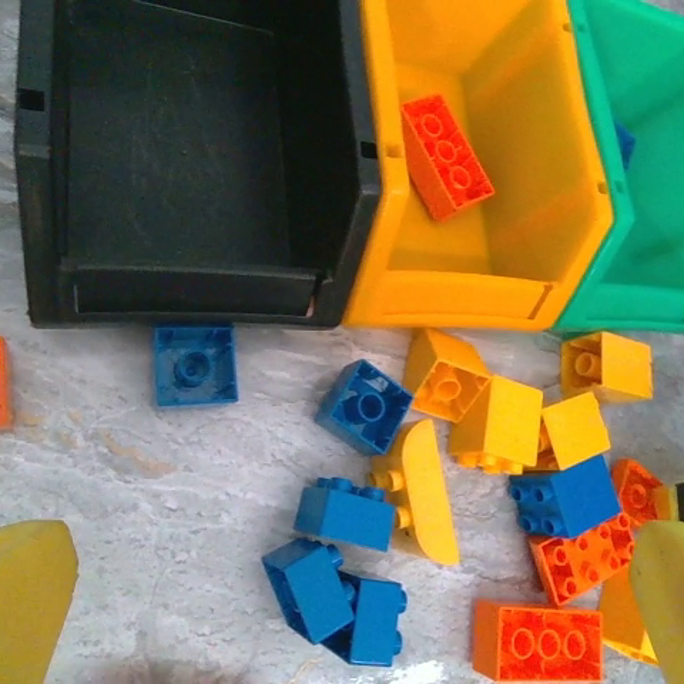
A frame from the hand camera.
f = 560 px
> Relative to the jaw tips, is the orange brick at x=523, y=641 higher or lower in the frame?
lower
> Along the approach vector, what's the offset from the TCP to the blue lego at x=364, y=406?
0.153 m
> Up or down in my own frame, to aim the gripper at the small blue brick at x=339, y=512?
down
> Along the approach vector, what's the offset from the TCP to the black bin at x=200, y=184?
0.198 m
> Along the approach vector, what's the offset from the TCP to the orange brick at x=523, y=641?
0.107 m
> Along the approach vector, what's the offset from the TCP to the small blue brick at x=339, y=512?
0.105 m
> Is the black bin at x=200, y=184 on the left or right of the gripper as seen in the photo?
left
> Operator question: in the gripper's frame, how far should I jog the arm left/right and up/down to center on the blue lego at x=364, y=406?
right: 0.006 m, down: 0.067 m
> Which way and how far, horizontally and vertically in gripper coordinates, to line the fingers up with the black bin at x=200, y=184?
left: 0.071 m, up: 0.026 m
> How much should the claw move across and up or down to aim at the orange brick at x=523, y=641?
right: 0.081 m, down: 0.167 m
